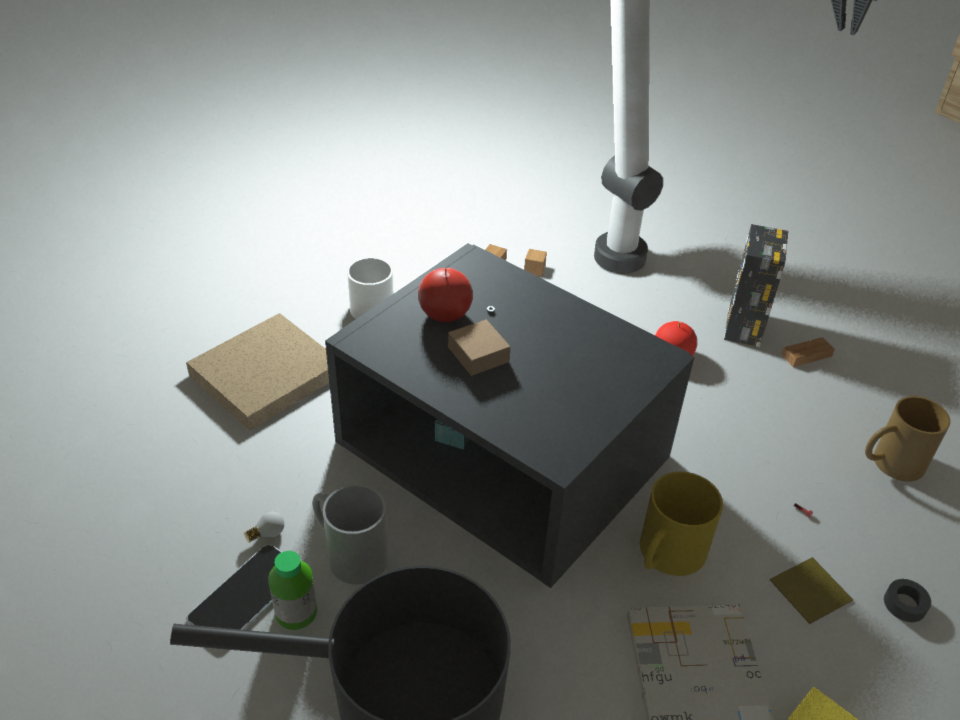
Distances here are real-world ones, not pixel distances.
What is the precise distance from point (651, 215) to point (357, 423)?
803 millimetres

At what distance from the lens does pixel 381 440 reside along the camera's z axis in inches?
55.26

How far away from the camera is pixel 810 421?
1484mm

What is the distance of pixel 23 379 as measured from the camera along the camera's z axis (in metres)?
1.497

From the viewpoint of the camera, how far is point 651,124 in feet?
7.113

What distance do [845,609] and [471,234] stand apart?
0.950 m

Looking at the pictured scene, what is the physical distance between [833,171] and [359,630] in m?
1.463

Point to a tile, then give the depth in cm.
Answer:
(811,590), 125.0 cm

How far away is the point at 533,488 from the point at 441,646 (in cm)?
27.2

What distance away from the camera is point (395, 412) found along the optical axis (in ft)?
4.747

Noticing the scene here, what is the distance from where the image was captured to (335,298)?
167.0cm

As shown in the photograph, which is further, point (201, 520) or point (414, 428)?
point (414, 428)

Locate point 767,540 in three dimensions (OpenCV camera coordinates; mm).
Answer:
(394, 247, 1311)

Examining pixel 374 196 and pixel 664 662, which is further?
pixel 374 196

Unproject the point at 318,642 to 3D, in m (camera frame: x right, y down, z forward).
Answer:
(-0.176, 0.308, 1.044)

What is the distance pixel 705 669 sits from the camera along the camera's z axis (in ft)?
3.767

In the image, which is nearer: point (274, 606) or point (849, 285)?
point (274, 606)

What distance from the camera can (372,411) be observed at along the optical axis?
4.704ft
